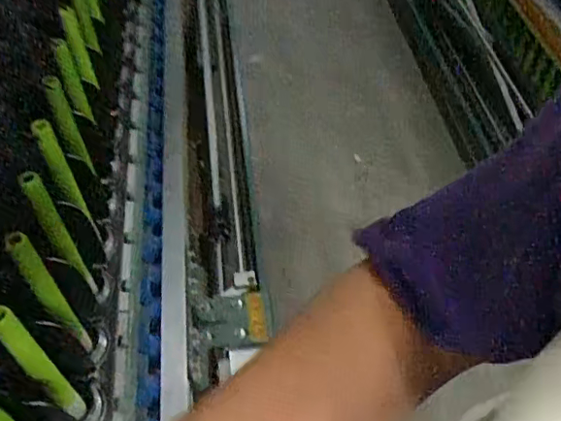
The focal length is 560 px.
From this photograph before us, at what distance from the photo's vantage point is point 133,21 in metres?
1.104

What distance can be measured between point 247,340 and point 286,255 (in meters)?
0.540

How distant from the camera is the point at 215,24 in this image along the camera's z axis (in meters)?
2.073

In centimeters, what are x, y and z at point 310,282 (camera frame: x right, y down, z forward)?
(8.4, 20.5, 157.8)

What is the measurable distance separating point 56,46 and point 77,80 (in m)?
0.057

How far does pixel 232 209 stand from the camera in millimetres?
1675

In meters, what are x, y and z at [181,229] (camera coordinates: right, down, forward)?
(-0.217, 0.042, 1.229)

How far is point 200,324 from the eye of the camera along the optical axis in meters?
1.052

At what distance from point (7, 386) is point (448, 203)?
0.408 m

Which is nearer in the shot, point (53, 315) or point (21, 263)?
point (21, 263)

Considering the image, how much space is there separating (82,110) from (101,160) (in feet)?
0.260

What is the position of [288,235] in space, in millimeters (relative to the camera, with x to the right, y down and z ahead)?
(23, 68, 1539)

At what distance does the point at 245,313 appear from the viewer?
1.127 metres

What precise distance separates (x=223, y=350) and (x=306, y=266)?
0.523m

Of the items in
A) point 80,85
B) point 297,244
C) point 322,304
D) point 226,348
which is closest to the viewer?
point 322,304

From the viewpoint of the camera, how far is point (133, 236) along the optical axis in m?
0.742

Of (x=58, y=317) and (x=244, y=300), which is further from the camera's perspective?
(x=244, y=300)

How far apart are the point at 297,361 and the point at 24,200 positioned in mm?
357

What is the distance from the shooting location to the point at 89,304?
2.073 feet

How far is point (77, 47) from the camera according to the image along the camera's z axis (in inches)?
29.14

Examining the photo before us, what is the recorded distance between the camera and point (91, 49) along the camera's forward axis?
2.656 feet

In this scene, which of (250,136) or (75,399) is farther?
(250,136)

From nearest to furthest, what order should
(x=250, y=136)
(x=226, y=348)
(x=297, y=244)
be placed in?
1. (x=226, y=348)
2. (x=297, y=244)
3. (x=250, y=136)
